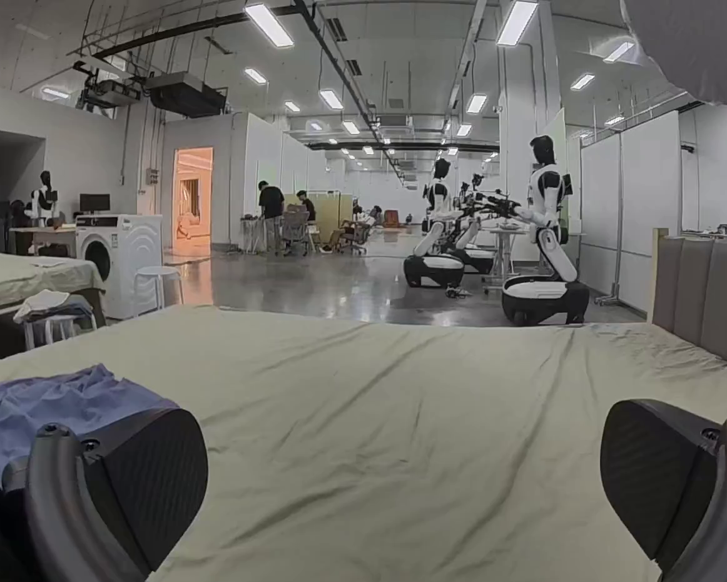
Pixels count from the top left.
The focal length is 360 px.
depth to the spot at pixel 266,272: 5.62 m
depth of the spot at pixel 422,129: 8.67 m
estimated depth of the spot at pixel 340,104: 7.70 m
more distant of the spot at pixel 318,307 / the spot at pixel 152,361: the spot at pixel 318,307
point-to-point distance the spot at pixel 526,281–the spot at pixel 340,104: 6.85 m
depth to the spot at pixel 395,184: 8.51 m
